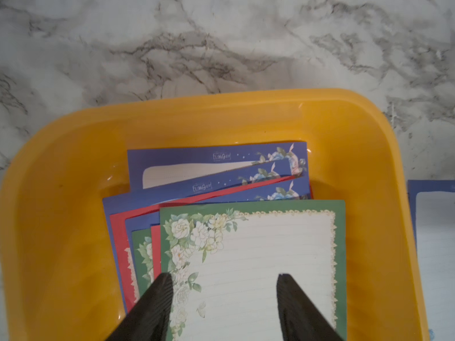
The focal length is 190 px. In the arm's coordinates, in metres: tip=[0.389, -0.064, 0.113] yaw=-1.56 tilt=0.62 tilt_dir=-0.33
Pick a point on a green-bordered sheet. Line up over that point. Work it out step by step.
Green-bordered sheet: at (257, 259)
Spot straight below the gripper: (201, 242)
Error right in the image ≈ 0.053 m
Error up in the image ≈ -0.017 m
Image right, in the arm's axes = (cos(yaw), sin(yaw)) = (cos(-1.56), sin(-1.56)) = (0.011, -1.000)
Image up, in the arm's axes = (-sin(yaw), cos(yaw)) = (1.000, 0.011)
Move = error right × image right + error up × image up = 0.053 × (0.011, -1.000) + (-0.017) × (1.000, 0.011) = (-0.016, -0.053) m
New position = tip + move = (0.389, -0.064) + (-0.016, -0.053) = (0.373, -0.117) m
Distance to move = √((-0.016)² + (-0.053)²) = 0.055 m
Lined up before the move (within 0.02 m)? 0.055 ≥ 0.02, so no
